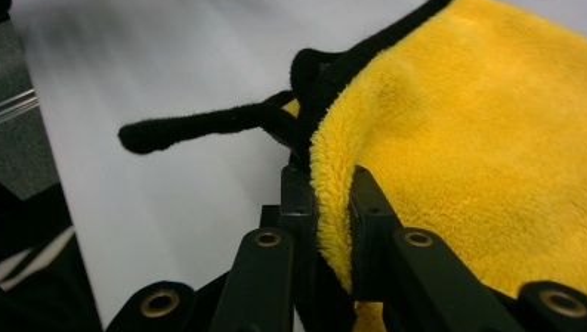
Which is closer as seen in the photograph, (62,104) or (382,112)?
(382,112)

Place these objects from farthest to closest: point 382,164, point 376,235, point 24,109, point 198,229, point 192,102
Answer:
1. point 24,109
2. point 192,102
3. point 198,229
4. point 382,164
5. point 376,235

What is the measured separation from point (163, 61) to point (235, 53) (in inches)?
1.82

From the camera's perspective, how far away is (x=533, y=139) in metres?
0.128

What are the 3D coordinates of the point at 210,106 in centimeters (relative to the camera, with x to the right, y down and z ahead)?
(-4.7, -3.4, 18.2)

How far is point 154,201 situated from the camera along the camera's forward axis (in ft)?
0.515

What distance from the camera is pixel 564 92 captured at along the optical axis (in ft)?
0.461

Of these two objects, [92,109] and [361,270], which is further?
[92,109]

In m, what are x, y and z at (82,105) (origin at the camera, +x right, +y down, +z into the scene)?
(-0.125, -0.036, 0.189)

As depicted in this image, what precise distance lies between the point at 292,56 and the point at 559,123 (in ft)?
0.451

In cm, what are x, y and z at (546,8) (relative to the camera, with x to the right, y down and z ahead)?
(16.2, -10.2, 20.5)

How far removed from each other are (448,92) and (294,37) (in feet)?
0.335

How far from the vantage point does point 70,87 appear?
0.197 meters

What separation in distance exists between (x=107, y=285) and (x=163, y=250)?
2.7 cm

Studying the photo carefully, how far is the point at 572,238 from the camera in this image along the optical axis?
97 millimetres

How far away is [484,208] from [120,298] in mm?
146

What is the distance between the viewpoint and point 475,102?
0.147 metres

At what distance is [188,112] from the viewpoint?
18.1 cm

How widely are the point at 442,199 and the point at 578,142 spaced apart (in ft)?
0.208

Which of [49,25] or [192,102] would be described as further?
[49,25]

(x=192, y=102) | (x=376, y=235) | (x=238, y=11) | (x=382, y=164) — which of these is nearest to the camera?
(x=376, y=235)

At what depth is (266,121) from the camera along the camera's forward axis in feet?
0.378

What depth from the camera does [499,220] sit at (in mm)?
101
